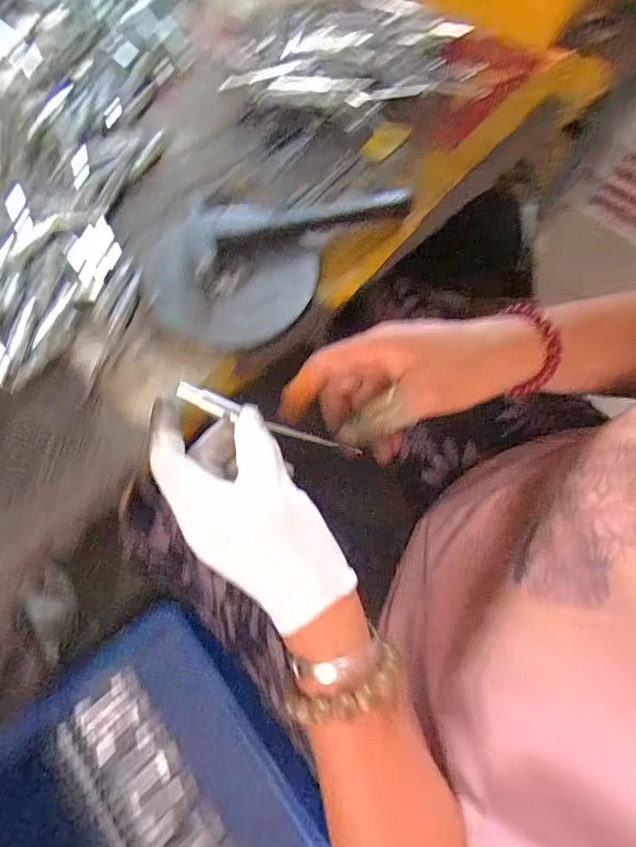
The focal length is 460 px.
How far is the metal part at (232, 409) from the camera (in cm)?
30.1
